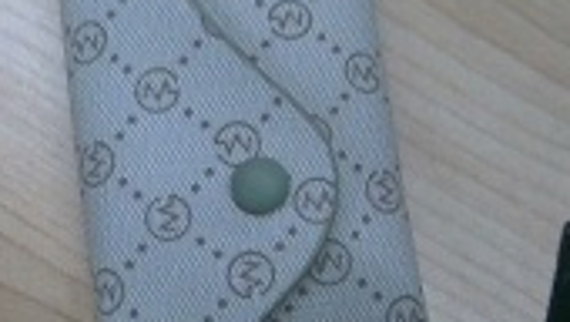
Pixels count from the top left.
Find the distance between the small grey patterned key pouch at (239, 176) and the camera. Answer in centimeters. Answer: about 13.5 cm
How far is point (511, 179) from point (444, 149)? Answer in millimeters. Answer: about 16 mm
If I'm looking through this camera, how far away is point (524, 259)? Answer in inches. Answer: about 6.5 in
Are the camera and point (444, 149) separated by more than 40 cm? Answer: nope
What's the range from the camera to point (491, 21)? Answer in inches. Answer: about 7.0 in
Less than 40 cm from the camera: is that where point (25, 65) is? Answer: yep
